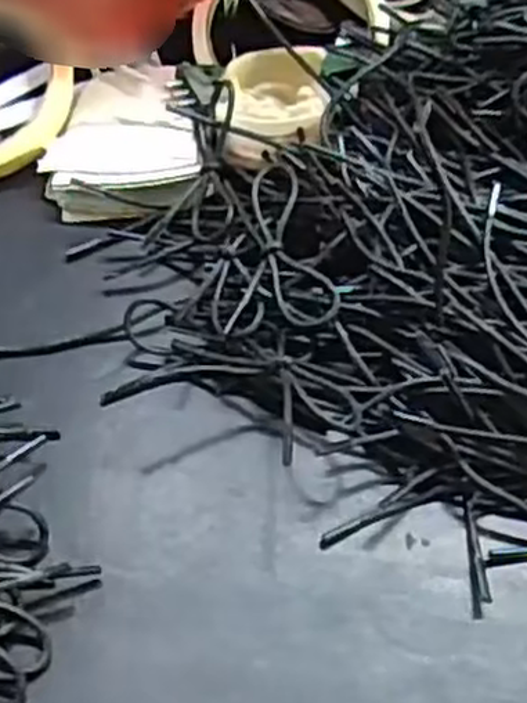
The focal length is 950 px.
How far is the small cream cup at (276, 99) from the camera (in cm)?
40.6
